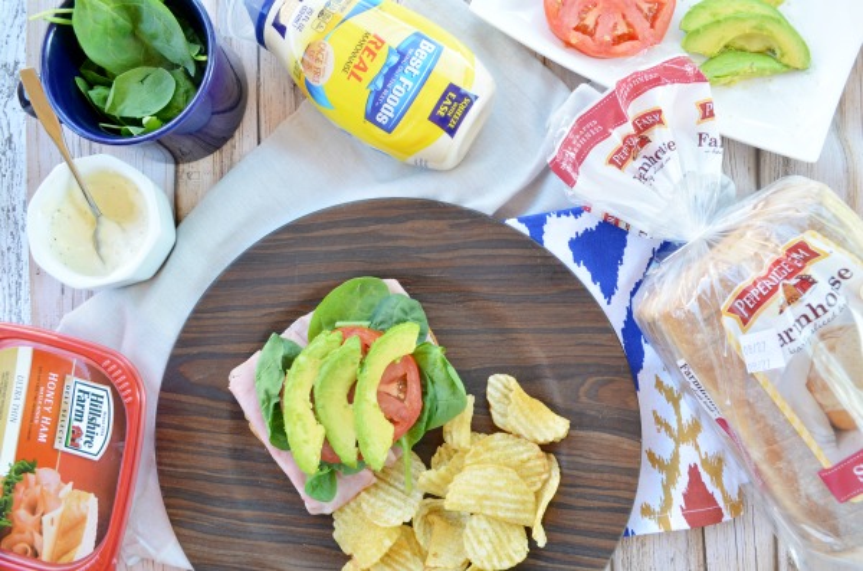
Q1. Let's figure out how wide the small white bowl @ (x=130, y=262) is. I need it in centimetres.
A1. 9.4

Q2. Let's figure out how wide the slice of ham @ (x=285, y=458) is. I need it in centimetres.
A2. 10.7

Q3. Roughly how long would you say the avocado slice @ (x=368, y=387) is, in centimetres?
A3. 8.2

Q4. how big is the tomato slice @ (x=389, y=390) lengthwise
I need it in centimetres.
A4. 6.4

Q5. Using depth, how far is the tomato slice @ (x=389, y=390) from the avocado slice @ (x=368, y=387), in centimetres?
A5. 2.4

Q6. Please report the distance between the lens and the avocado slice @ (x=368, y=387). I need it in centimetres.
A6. 81.2

